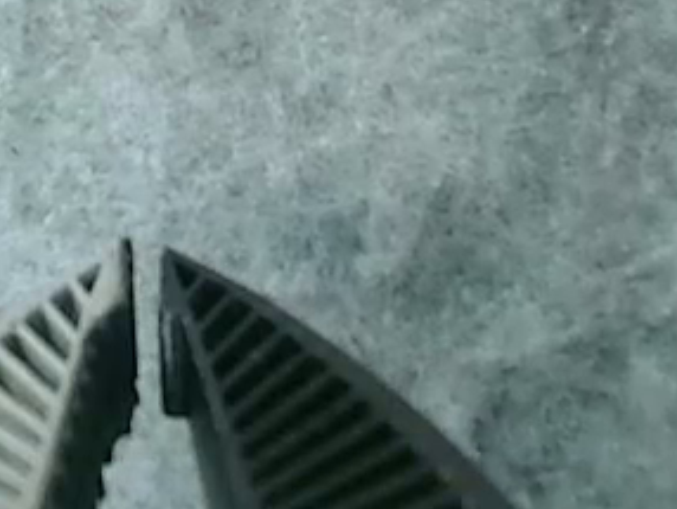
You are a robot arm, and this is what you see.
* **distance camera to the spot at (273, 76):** 17.6 cm
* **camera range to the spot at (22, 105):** 17.4 cm
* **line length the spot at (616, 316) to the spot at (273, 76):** 6.6 cm
